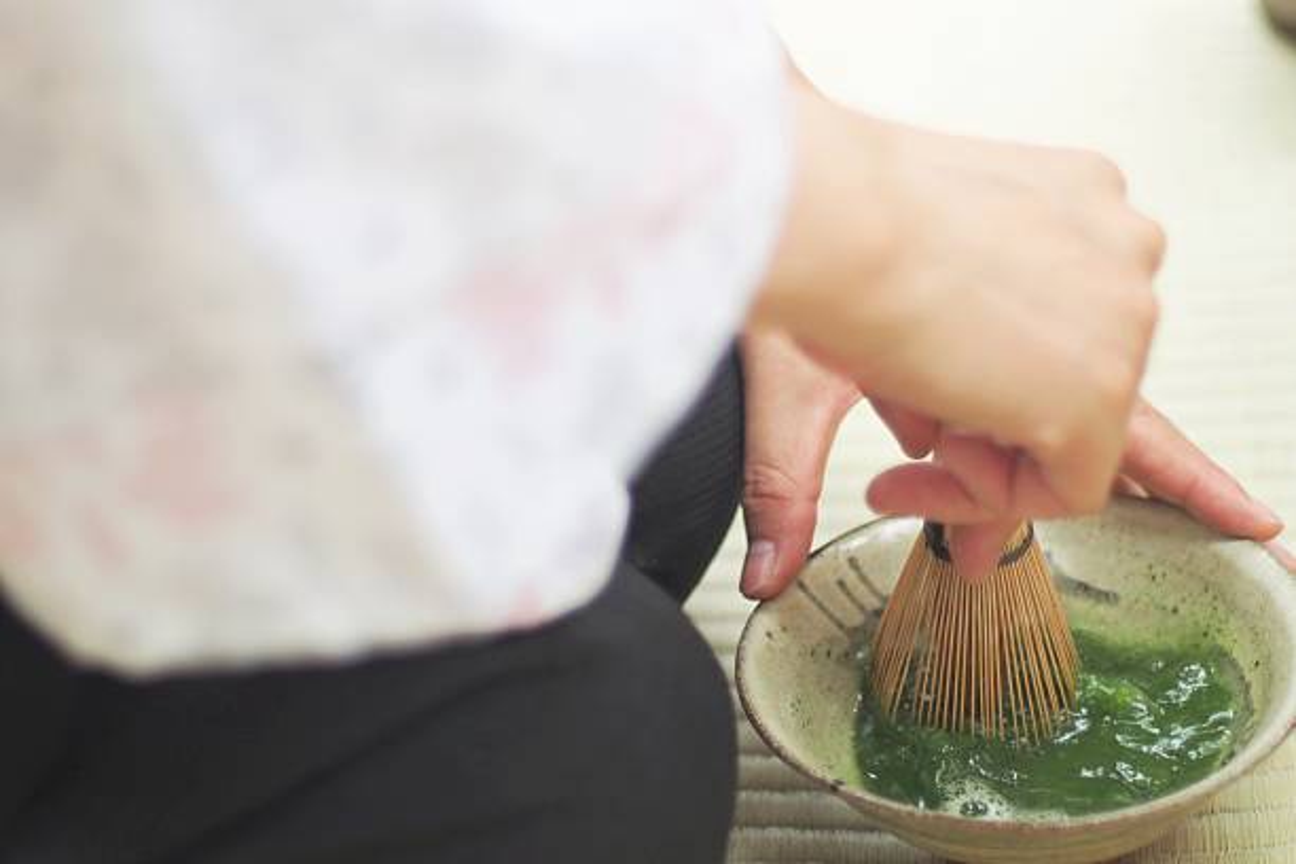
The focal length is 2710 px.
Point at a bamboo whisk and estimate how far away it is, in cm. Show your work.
Position in the image: (975, 642)
Edge pixels: (888, 602), (1074, 689)
Size in the image = √((1074 − 888)² + (689 − 602)²) = 205 px
True size ≈ 5.6 cm
Depth = focal length × true size / size in the image = 2710 × 5.6 / 205 = 74.0 cm
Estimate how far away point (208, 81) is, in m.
0.49
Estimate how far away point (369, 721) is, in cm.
57.4
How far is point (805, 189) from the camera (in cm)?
53.9
